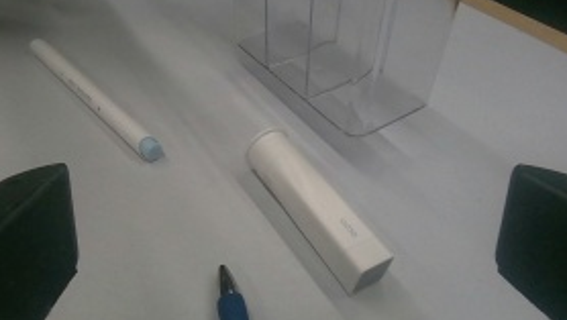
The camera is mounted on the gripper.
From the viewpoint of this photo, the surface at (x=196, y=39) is 34.7cm away.
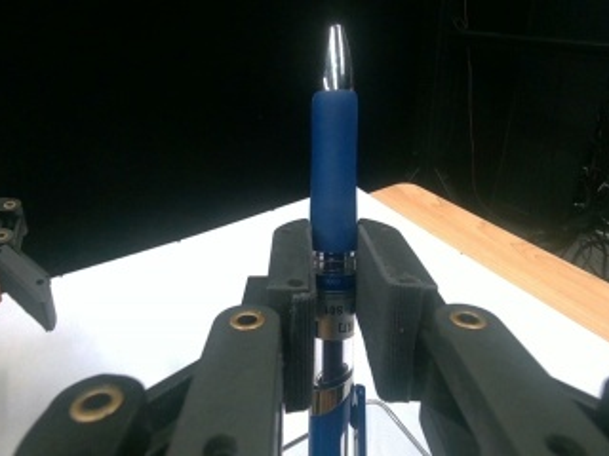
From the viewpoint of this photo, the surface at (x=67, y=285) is 41.5cm away.
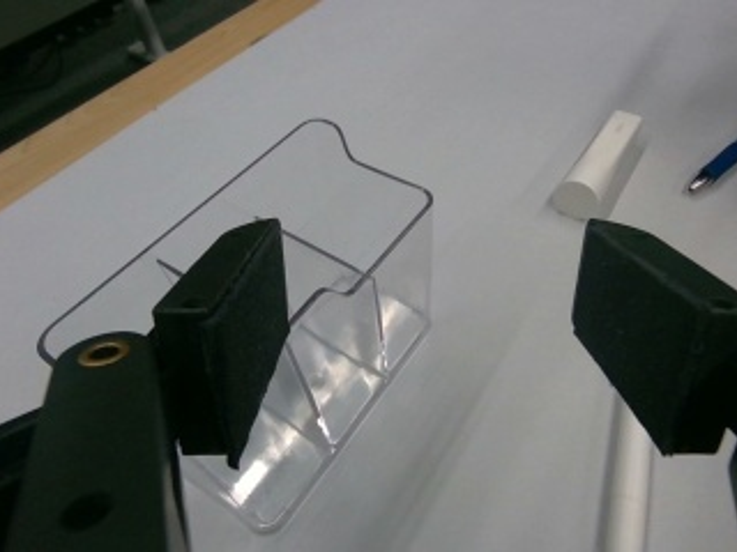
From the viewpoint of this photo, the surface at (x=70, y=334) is 15.8cm away.
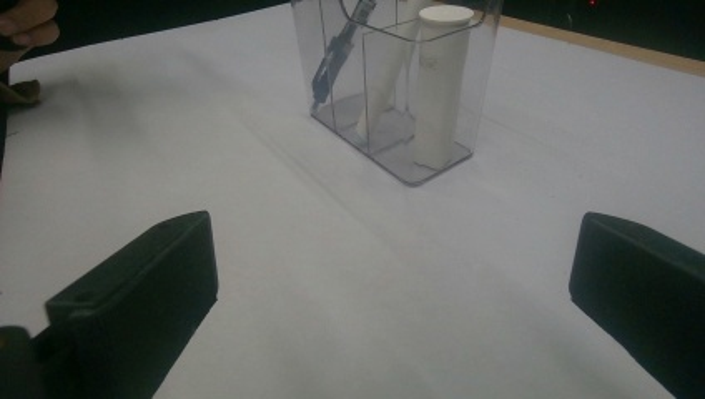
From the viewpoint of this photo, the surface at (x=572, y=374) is 13.3cm away.
